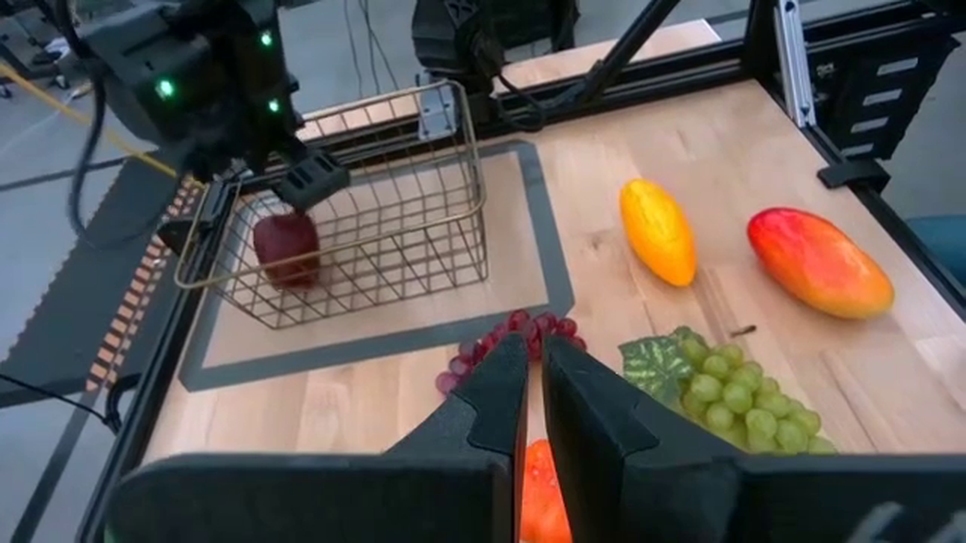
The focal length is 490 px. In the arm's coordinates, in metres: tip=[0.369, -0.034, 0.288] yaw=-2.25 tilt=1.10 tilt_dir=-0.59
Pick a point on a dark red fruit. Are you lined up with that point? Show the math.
Dark red fruit: pixel (518, 319)
Going straight down, the gripper lands: below the image
Gap right in the image ~ -0.029 m
Gap up in the image ~ 0.195 m
Image right, in the arm's axes = (cos(yaw), sin(yaw)) = (cos(-2.25), sin(-2.25)) = (-0.628, -0.778)
Image up, in the arm's axes = (-sin(yaw), cos(yaw)) = (0.778, -0.628)
Move = gap right * image right + gap up * image up = -0.029 * (-0.628, -0.778) + 0.195 * (0.778, -0.628) = (0.170, -0.100) m
New position = tip + move = (0.369, -0.034) + (0.170, -0.100) = (0.539, -0.134) m
Distance to move = sqrt(0.170**2 + (-0.100)**2) = 0.197 m
Lined up (within 0.02 m)? 0.197 >= 0.02, so no
